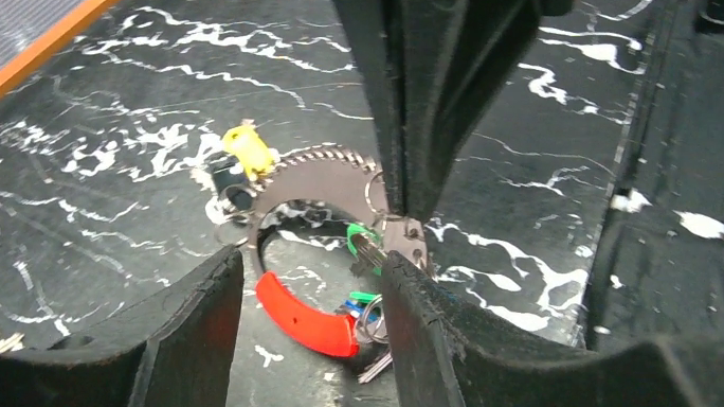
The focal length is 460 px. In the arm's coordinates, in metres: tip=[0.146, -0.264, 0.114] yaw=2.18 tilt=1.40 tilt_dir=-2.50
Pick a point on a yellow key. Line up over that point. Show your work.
Yellow key: pixel (242, 144)
Going straight down, the gripper lands at: (346, 317)
Gap right in the picture ≈ -0.066 m
Gap up in the picture ≈ 0.119 m
Picture right, in the arm's axes = (cos(yaw), sin(yaw)) = (cos(2.18), sin(2.18)) = (-0.572, 0.820)
Picture up, in the arm's axes = (-sin(yaw), cos(yaw)) = (-0.820, -0.572)
Move = gap right × picture right + gap up × picture up = -0.066 × (-0.572, 0.820) + 0.119 × (-0.820, -0.572) = (-0.060, -0.122) m
New position = tip + move = (0.146, -0.264) + (-0.060, -0.122) = (0.086, -0.386) m
Length of the move = √((-0.060)² + (-0.122)²) = 0.136 m
Lined up to begin with (within 0.02 m)? 0.136 ≥ 0.02, so no
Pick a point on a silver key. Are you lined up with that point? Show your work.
Silver key: pixel (364, 378)
Going straight down, the gripper lands at: (346, 317)
Gap right in the picture ≈ 0.003 m
Gap up in the picture ≈ -0.023 m
Picture right, in the arm's axes = (cos(yaw), sin(yaw)) = (cos(2.18), sin(2.18)) = (-0.572, 0.820)
Picture up, in the arm's axes = (-sin(yaw), cos(yaw)) = (-0.820, -0.572)
Move = gap right × picture right + gap up × picture up = 0.003 × (-0.572, 0.820) + (-0.023) × (-0.820, -0.572) = (0.017, 0.016) m
New position = tip + move = (0.146, -0.264) + (0.017, 0.016) = (0.163, -0.248) m
Length of the move = √(0.017² + 0.016²) = 0.023 m
Lined up (within 0.02 m)? 0.023 ≥ 0.02, so no
